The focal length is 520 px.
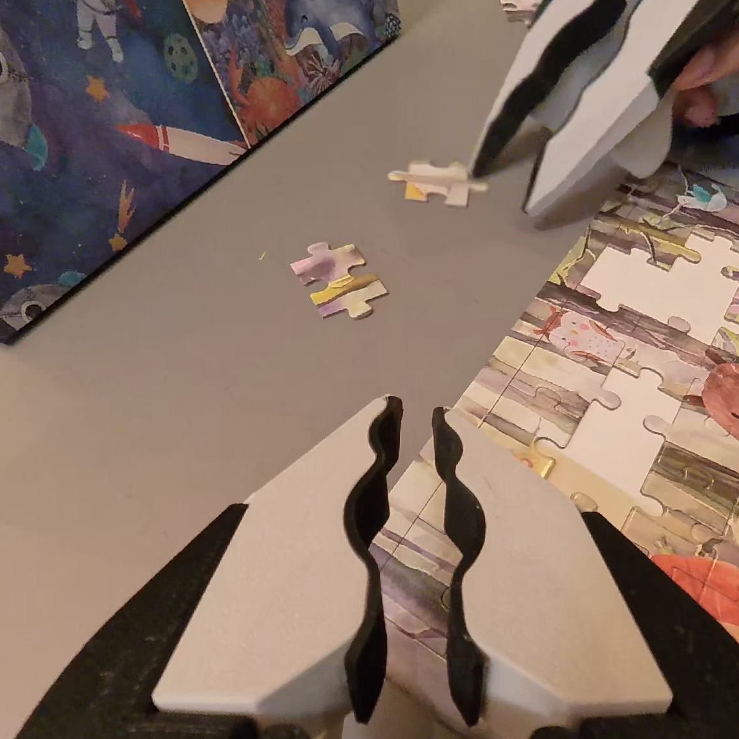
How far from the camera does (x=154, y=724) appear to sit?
0.058 meters

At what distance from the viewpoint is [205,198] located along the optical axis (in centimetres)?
27.7

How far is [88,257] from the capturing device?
9.47 inches

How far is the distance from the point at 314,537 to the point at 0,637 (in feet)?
0.429

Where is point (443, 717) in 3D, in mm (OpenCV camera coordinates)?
(22, 101, 134)

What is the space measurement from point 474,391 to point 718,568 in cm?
10.8

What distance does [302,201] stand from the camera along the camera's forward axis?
0.904 feet

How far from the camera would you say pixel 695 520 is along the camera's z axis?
0.167m

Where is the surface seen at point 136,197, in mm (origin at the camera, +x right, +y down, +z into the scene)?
(-96, -69, 253)

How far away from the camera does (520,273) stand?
24.5 centimetres

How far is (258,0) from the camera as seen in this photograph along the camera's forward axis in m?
0.287

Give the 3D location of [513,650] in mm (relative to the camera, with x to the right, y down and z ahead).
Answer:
(20, 38, 63)

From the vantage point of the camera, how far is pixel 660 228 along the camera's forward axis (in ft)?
0.859

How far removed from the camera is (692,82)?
239 millimetres
